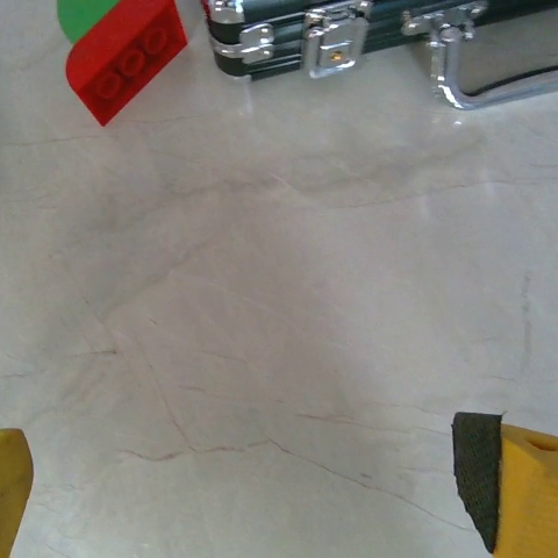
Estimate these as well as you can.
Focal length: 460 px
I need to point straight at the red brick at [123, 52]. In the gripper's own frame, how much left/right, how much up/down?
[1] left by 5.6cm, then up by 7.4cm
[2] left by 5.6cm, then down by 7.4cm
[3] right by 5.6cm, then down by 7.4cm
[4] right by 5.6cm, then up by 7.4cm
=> 1
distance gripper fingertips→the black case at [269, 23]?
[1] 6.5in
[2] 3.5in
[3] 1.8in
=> 1
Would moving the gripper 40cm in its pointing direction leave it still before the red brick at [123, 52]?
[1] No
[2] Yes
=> 1
